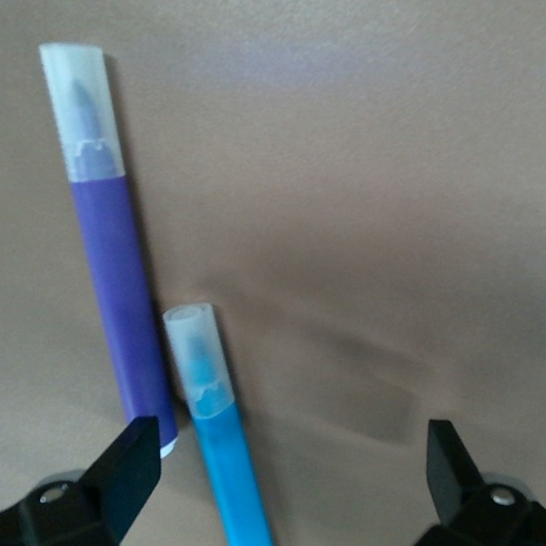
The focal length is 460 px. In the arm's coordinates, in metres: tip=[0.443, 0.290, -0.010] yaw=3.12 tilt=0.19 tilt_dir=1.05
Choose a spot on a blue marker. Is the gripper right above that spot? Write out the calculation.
Blue marker: at (191, 323)
Going straight down, the gripper lands at: (298, 431)
Error right in the image ≈ -0.032 m
Error up in the image ≈ 0.045 m
Image right, in the arm's axes = (cos(yaw), sin(yaw)) = (cos(3.12), sin(3.12)) = (-1.000, 0.022)
Image up, in the arm's axes = (-sin(yaw), cos(yaw)) = (-0.022, -1.000)
Move = error right · image right + error up · image up = -0.032 · (-1.000, 0.022) + 0.045 · (-0.022, -1.000) = (0.031, -0.046) m
Goal = tip + move = (0.443, 0.290) + (0.031, -0.046) = (0.474, 0.244) m
Length of the move = √(0.031² + (-0.046)²) = 0.055 m
Lined up (within 0.02 m)? 0.055 ≥ 0.02, so no
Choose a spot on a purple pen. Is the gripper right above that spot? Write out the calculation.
Purple pen: at (73, 66)
Going straight down, the gripper lands at: (298, 431)
Error right in the image ≈ -0.056 m
Error up in the image ≈ 0.121 m
Image right, in the arm's axes = (cos(yaw), sin(yaw)) = (cos(3.12), sin(3.12)) = (-1.000, 0.022)
Image up, in the arm's axes = (-sin(yaw), cos(yaw)) = (-0.022, -1.000)
Move = error right · image right + error up · image up = -0.056 · (-1.000, 0.022) + 0.121 · (-0.022, -1.000) = (0.053, -0.122) m
Goal = tip + move = (0.443, 0.290) + (0.053, -0.122) = (0.496, 0.168) m
Length of the move = √(0.053² + (-0.122)²) = 0.133 m
Lined up (within 0.02 m)? 0.133 ≥ 0.02, so no
